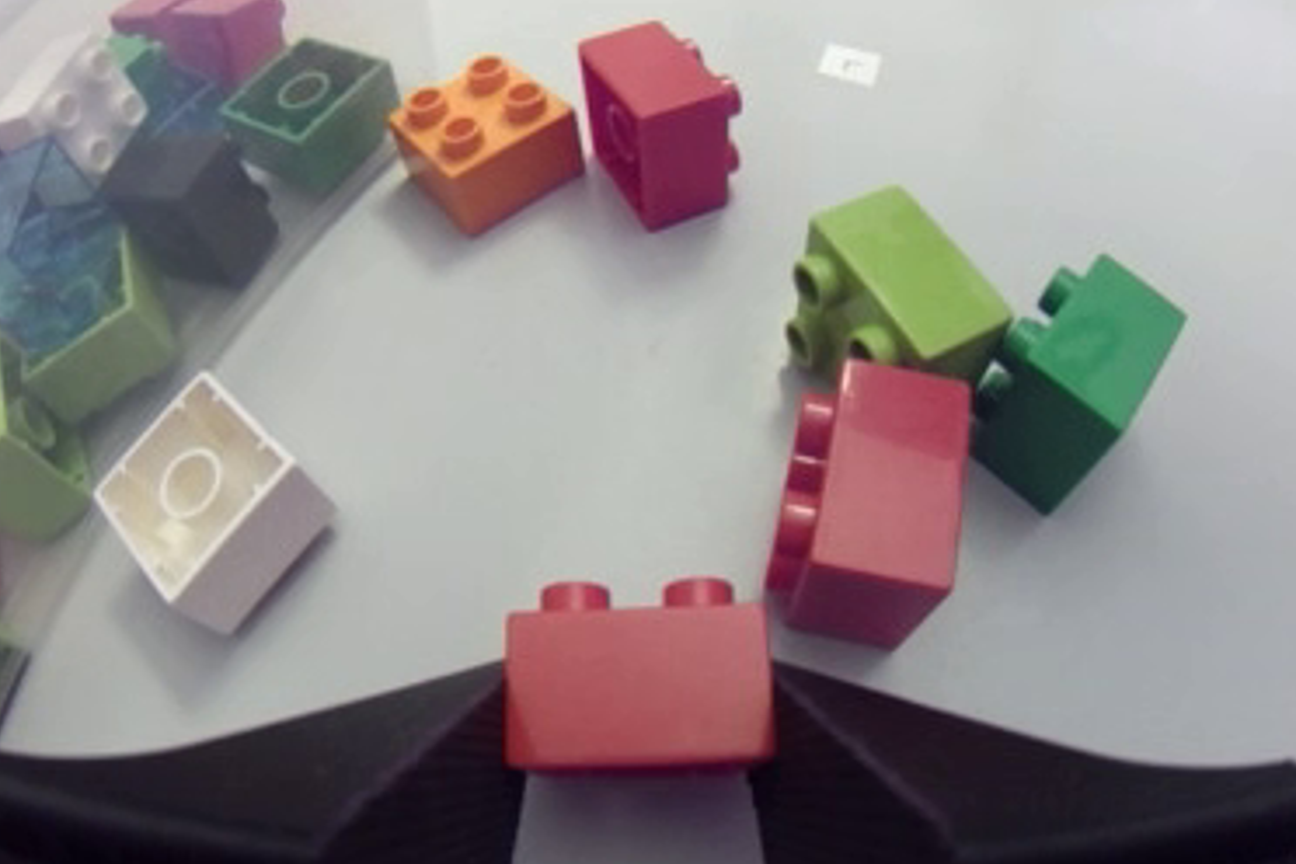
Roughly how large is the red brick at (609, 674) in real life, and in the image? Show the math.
Real size ≈ 3.2 cm
Edges: (503, 678), (771, 670)
Size in the image = √((771 - 503)² + (678 - 670)²) = 268 px
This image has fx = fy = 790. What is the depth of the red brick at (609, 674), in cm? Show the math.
Distance from the camera = focal length · real size / size in the image = 790 · 3.2 / 268 = 9.4 cm
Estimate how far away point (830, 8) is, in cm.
19.9
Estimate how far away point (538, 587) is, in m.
0.129
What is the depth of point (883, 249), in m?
0.116
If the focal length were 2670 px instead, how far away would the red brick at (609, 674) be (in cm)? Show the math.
Distance from the camera = focal length · real size / size in the image = 2670 · 3.2 / 268 = 31.9 cm
